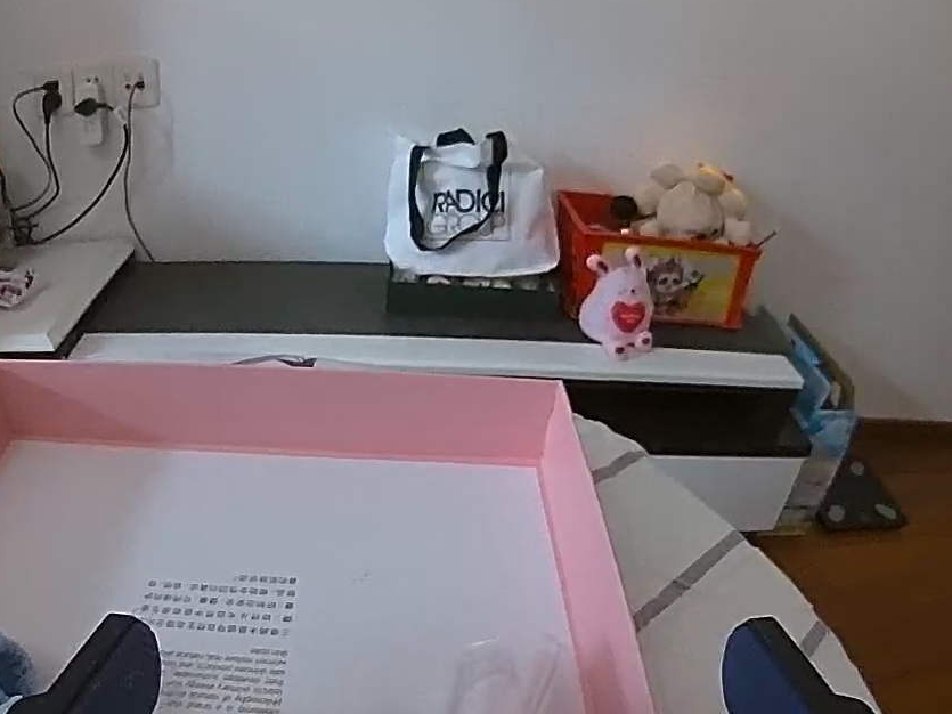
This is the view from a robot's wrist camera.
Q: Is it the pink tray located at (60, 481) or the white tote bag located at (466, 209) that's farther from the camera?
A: The white tote bag.
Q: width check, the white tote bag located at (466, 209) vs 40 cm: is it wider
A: No.
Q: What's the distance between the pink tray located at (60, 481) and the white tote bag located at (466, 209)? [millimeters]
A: About 879 mm.
